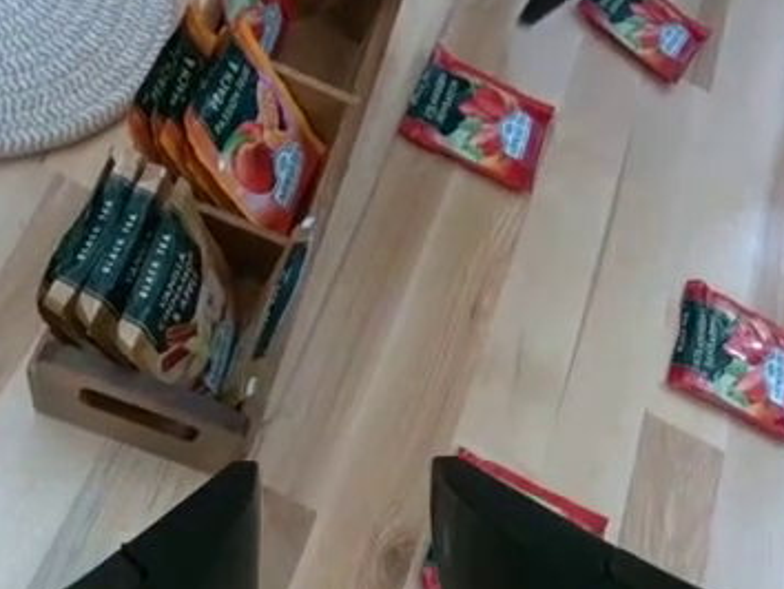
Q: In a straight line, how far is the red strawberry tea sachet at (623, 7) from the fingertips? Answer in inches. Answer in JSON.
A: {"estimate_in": 17.6}
